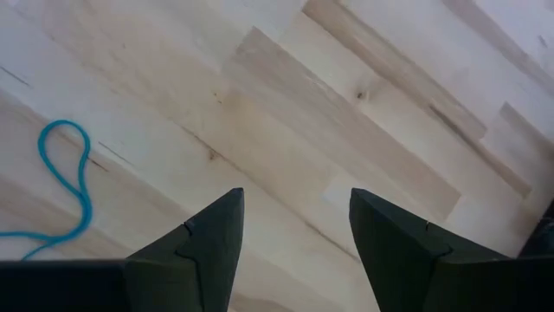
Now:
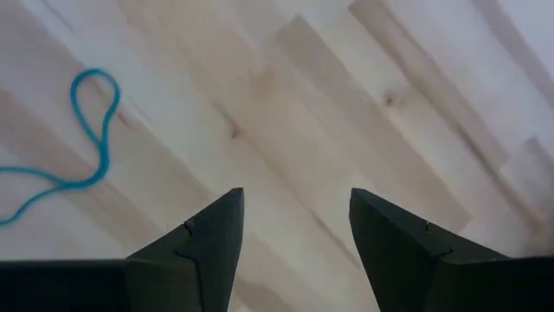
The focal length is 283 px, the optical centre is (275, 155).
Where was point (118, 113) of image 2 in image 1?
[92, 160]
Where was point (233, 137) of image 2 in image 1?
[210, 159]
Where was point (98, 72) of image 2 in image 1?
[63, 122]
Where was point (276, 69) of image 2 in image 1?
[241, 86]
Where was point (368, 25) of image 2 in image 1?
[324, 25]
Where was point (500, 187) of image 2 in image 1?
[484, 158]
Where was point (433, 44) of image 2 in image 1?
[392, 31]
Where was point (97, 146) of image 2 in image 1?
[77, 197]
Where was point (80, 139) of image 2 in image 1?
[59, 192]
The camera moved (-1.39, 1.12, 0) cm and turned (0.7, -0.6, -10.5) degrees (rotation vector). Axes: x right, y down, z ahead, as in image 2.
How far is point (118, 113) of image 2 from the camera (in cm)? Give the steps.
In image 1: (92, 160)
Lens distortion: small
With the camera's turn undone = (92, 160) rotated by (-0.7, 0.6, 10.5) degrees = (98, 130)
Disparity in x = 98 − 118 = -20 px
Pixels from centre = 98 − 275 = -177 px
Depth = (focal length × move right − pixels from centre × move ahead) ÷ disparity = (283 × (-1.39) − (-177) × 0) ÷ (-20) = (-393.37 − 0) ÷ (-20) = -393.37 ÷ (-20) = 19.7 cm
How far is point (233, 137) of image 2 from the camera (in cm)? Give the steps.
In image 1: (210, 159)
Lens distortion: small
With the camera's turn undone = (210, 159) rotated by (-0.7, 0.6, 10.5) degrees = (213, 151)
Disparity in x = 213 − 233 = -20 px
Pixels from centre = 213 − 275 = -62 px
Depth = (focal length × move right − pixels from centre × move ahead) ÷ disparity = (283 × (-1.39) − (-62) × 0) ÷ (-20) = (-393.37 − 0) ÷ (-20) = -393.37 ÷ (-20) = 19.7 cm
